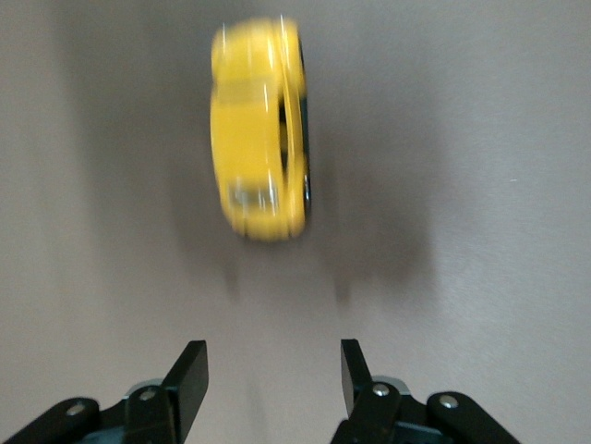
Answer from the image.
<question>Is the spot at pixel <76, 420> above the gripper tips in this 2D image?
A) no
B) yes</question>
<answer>A) no</answer>
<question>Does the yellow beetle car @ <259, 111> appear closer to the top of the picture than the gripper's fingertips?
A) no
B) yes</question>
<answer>B) yes</answer>
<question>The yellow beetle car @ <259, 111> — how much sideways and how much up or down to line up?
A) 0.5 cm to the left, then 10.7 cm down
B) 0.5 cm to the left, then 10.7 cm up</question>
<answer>B) 0.5 cm to the left, then 10.7 cm up</answer>
